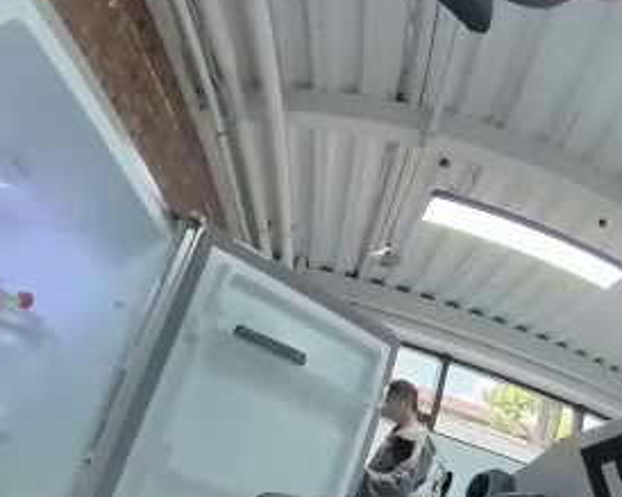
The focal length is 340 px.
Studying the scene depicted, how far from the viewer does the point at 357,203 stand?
9.019 ft

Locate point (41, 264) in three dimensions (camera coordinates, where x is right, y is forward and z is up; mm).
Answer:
(-513, 544, 2)

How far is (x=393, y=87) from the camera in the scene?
1.887 meters

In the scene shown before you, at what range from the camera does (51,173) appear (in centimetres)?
43.8

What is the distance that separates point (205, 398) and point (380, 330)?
0.399 metres

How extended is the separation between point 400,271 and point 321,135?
150.0 centimetres

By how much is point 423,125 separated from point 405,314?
1.888 meters

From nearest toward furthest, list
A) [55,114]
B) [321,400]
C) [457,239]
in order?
[55,114], [321,400], [457,239]

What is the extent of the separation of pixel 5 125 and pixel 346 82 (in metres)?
1.790

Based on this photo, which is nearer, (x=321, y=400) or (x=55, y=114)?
(x=55, y=114)

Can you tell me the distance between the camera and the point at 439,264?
10.066 ft

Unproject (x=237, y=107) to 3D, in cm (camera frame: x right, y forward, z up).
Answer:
(-32.2, 171.8, 70.1)

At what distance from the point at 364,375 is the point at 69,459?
56.5 cm

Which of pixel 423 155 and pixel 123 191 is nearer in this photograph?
pixel 123 191

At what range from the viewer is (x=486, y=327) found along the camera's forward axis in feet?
10.816

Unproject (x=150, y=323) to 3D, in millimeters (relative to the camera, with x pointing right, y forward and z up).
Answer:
(-248, 493, -110)

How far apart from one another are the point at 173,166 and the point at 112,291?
51.16 inches

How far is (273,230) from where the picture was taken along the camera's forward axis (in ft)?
8.731

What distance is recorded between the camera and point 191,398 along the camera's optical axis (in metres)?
0.455

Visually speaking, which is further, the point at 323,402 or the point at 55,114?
the point at 323,402

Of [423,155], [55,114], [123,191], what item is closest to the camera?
[55,114]

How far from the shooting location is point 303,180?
2640 mm

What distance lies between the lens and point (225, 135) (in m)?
1.910
